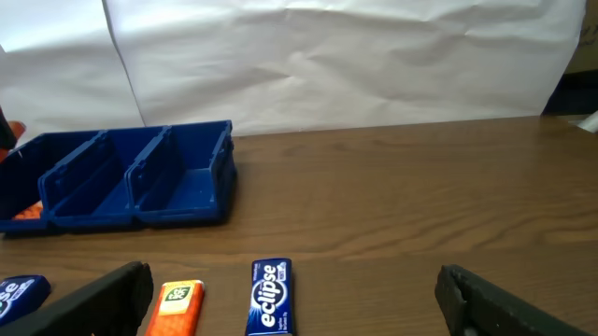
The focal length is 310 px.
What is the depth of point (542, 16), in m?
0.53
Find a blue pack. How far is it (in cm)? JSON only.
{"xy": [271, 308], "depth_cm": 25.2}
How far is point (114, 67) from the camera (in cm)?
54.0
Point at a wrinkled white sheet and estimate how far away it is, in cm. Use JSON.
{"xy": [283, 65], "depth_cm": 55.2}
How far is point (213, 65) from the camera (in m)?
0.55
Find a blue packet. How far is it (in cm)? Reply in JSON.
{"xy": [25, 288], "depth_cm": 28.4}
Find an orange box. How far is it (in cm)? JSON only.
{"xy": [175, 315], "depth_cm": 25.9}
